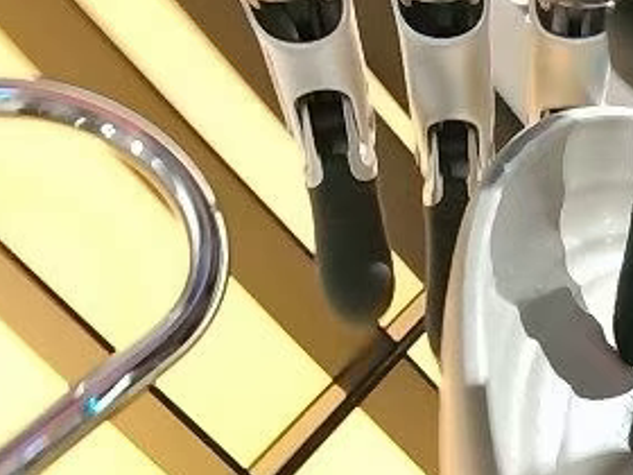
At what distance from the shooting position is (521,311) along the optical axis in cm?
11.4

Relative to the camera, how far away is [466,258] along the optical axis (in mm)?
112

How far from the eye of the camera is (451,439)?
0.313 feet

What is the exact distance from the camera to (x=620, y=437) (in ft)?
0.370

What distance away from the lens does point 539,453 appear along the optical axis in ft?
0.350

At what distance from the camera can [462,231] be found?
0.119 meters

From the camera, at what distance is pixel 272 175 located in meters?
0.700

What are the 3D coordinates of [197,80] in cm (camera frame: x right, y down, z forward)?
(-9.9, -13.7, 70.2)

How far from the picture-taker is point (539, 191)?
0.122 m

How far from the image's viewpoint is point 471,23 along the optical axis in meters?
0.123
